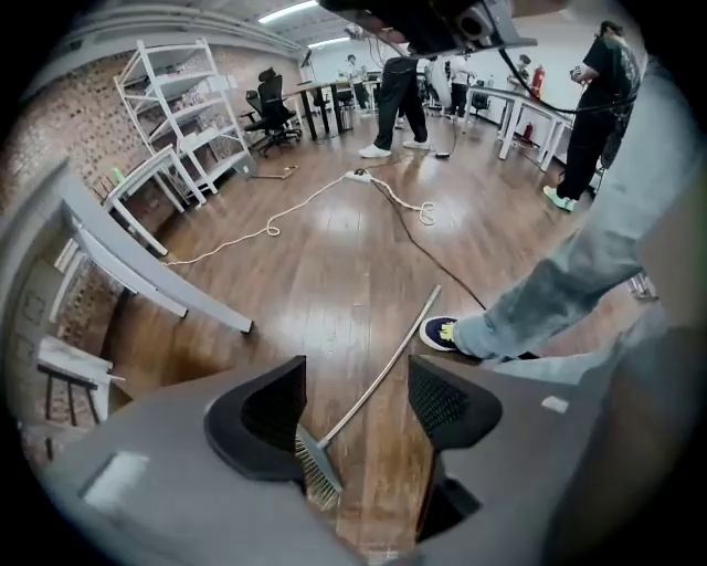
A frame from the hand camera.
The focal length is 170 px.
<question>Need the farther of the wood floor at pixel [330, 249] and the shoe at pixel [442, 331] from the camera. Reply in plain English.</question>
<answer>I'd go with the wood floor.</answer>
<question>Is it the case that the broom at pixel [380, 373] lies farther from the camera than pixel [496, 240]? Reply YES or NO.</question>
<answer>NO.</answer>
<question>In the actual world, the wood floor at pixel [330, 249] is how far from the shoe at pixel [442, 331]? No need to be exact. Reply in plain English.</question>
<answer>Straight line: 58 cm.</answer>
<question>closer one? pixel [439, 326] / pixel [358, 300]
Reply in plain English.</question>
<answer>Pixel [439, 326] is nearer.</answer>
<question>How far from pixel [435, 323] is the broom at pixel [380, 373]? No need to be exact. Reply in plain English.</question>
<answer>Just about 24 cm.</answer>
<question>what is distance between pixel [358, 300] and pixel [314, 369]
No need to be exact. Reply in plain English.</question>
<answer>About 29 cm apart.</answer>
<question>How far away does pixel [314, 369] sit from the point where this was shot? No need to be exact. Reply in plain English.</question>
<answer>It's roughly 50 cm from the lens.</answer>
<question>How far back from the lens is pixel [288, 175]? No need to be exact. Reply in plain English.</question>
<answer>About 133 cm.</answer>
